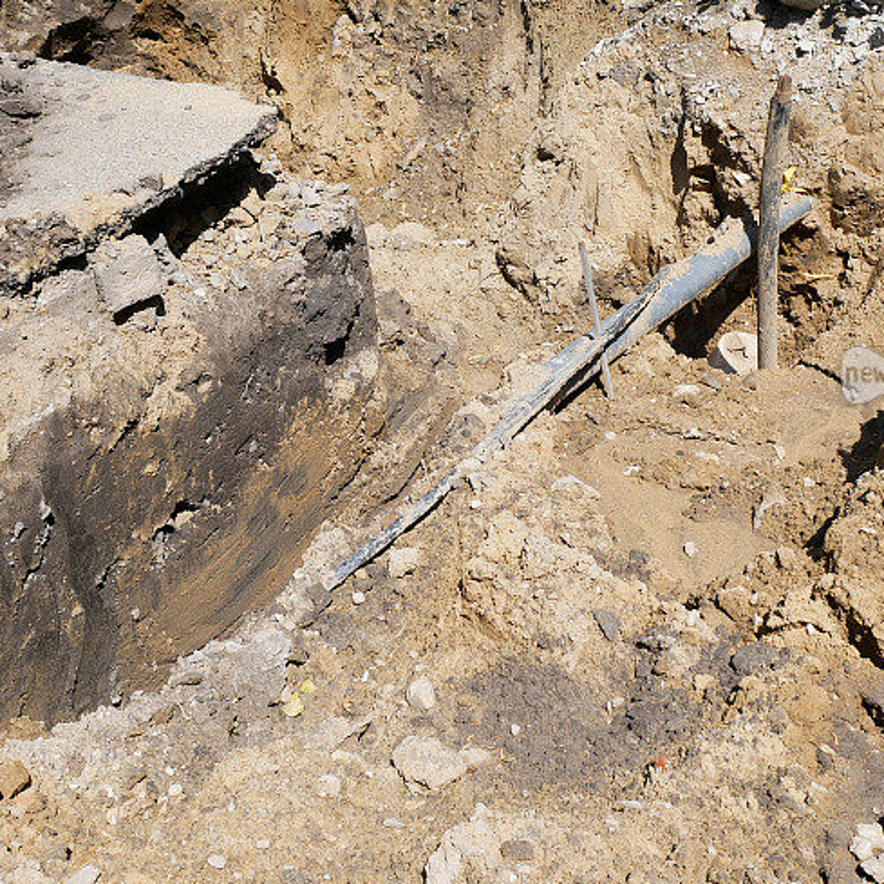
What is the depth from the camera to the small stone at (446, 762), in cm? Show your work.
Edges: (396, 746), (479, 765)
True size across the line of sight ≈ 29.8 cm
Size in pixels = √((479 - 396)² + (765 - 746)²) = 85 px
Focal length ≈ 1120 px
Distance from the camera = focal length × true size / size in pixels = 1120 × 29.8 / 85 = 392.7 cm
